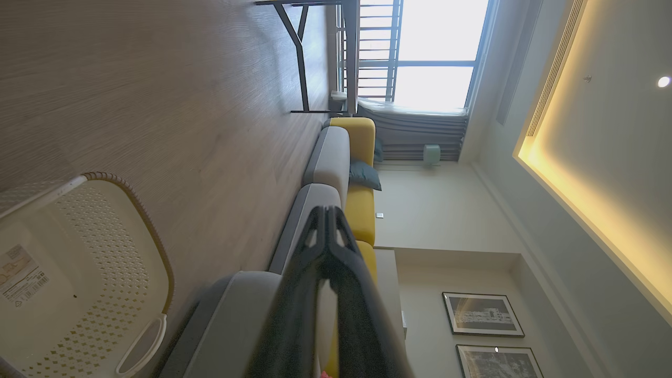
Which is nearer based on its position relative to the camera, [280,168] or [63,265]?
[63,265]

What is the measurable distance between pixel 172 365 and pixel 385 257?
6.704 ft

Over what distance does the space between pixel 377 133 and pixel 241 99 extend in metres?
2.868

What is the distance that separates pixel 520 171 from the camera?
9.077 feet

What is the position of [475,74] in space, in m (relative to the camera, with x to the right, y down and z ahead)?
(1.853, -1.383, 3.314)

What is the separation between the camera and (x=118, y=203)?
1.302 ft

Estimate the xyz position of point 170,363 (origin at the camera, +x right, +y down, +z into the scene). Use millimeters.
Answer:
(-391, 439, 594)

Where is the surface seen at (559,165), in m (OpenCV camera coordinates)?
(2.102, -0.142, 2.322)

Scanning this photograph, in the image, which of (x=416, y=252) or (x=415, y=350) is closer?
(x=415, y=350)

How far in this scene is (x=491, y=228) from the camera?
264.5 cm

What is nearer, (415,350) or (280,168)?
(280,168)

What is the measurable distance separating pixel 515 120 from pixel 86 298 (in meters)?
3.679

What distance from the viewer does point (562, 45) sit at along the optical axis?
226.0 centimetres

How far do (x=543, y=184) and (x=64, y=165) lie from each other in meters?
3.096

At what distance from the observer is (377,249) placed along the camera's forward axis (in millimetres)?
2497

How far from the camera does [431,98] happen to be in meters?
3.638

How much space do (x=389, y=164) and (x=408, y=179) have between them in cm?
46.6

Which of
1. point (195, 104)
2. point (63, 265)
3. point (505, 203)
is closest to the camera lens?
point (63, 265)

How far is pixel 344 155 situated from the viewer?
7.806 feet

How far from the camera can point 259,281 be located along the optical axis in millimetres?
765

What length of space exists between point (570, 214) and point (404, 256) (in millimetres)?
1420

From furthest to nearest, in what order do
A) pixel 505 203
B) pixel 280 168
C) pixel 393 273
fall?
1. pixel 505 203
2. pixel 393 273
3. pixel 280 168

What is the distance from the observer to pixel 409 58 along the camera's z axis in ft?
11.164
